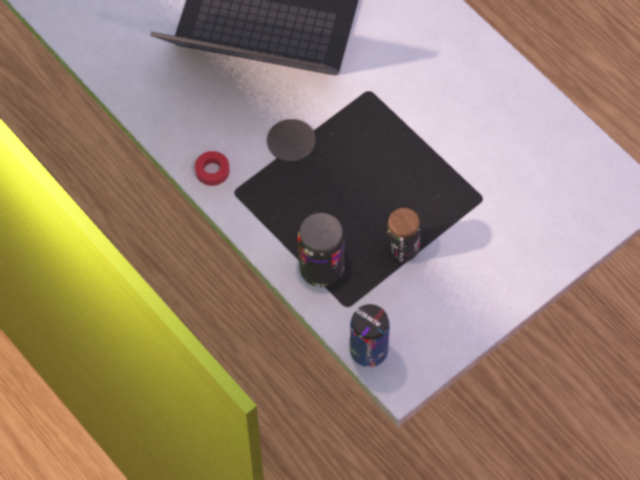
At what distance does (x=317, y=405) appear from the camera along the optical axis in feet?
13.209

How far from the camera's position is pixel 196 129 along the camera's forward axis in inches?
139.55

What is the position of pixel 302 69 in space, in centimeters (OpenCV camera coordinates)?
(-3.4, -33.0, 360.4)

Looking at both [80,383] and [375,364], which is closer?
[375,364]

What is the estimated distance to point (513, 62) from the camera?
3.610m

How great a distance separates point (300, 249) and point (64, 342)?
549mm

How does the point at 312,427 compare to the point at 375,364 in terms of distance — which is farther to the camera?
the point at 312,427

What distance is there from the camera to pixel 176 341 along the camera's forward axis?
9.040ft

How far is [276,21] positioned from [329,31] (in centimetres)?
10.6

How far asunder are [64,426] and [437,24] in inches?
46.81

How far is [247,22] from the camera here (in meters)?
3.643

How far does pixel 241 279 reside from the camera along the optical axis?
4.170 metres

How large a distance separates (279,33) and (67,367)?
0.783 metres

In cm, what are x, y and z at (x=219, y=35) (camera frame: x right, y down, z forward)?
(-19.6, -39.9, 362.9)

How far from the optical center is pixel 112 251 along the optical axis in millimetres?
2800

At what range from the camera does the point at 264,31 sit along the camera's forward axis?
3.633 m

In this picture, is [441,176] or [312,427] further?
[312,427]
